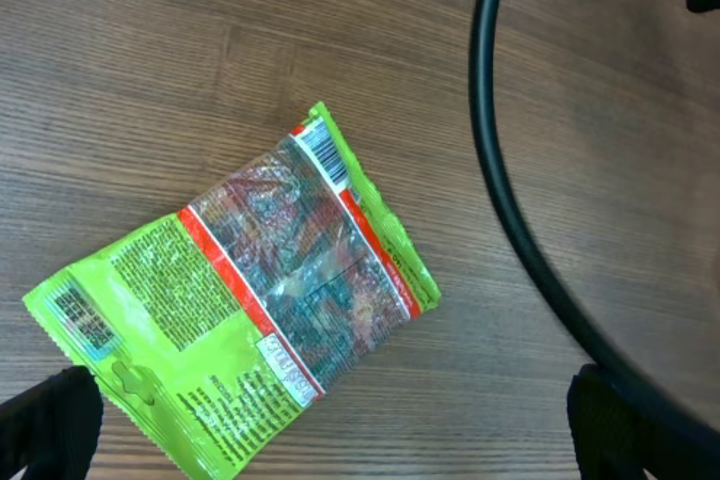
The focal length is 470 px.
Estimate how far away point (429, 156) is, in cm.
30.0
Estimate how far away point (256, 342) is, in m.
0.250
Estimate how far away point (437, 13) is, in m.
0.298
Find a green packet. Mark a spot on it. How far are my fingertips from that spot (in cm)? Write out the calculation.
Where the fingertips would meet: pixel (333, 392), depth ≈ 9.5 cm
Green packet: pixel (230, 306), depth ≈ 24.7 cm
Forward = object depth - fingertip depth = 24.7 - 9.5 = 15.2 cm
Right of the fingertips ≈ -5.5 cm
Down from the fingertips ≈ 0.8 cm
Total distance = √(forward² + right² + down²) = √(15.2² + (-5.5)² + 0.8²) = 16.2 cm
